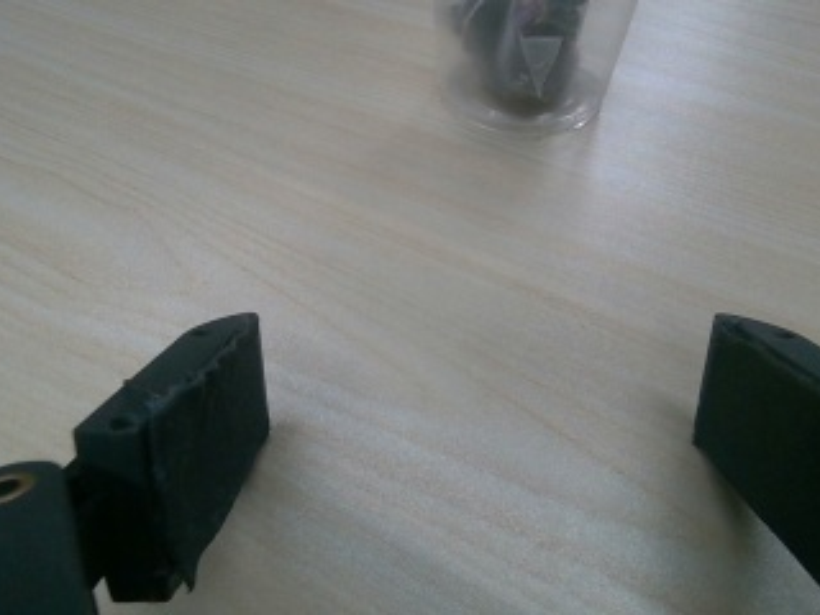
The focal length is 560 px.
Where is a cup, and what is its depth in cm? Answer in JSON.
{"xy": [526, 49], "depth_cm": 13.9}
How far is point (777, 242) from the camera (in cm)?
13.3
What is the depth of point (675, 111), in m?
0.164
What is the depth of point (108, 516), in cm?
6.0
